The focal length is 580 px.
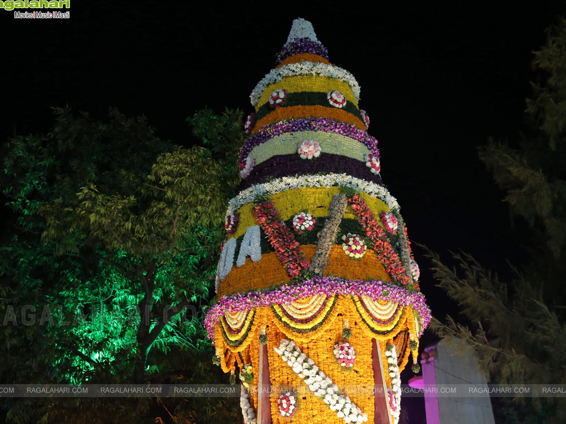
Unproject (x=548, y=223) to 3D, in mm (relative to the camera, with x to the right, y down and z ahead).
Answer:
(5999, 261, 13211)

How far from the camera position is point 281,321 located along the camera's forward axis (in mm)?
8942

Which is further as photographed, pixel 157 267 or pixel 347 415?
pixel 157 267

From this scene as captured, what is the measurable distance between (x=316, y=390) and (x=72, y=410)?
19.4ft

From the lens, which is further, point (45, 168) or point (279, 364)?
point (45, 168)

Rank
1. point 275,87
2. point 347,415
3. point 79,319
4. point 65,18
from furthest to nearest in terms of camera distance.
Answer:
point 65,18 → point 79,319 → point 275,87 → point 347,415

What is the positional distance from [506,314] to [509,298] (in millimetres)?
2508

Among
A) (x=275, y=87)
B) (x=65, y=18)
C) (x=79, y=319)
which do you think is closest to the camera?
(x=275, y=87)

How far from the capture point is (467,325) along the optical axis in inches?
537

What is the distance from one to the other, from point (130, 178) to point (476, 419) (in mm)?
11251

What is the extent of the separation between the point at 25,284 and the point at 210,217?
15.3 feet

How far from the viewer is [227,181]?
46.7ft

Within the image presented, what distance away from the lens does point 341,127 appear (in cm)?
1058

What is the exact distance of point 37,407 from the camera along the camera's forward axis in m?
12.1

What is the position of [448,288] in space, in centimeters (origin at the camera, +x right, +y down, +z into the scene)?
(398, 183, 1402)

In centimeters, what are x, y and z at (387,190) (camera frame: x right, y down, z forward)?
(191, -39, 1068)

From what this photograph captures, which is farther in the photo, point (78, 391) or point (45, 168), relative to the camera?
point (45, 168)

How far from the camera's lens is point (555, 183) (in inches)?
525

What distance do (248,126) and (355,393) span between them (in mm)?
5614

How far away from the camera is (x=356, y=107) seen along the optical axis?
11418 millimetres

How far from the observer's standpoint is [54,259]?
14.5 meters

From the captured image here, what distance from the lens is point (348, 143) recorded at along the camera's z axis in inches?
417

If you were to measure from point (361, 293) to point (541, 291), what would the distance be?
19.6 ft
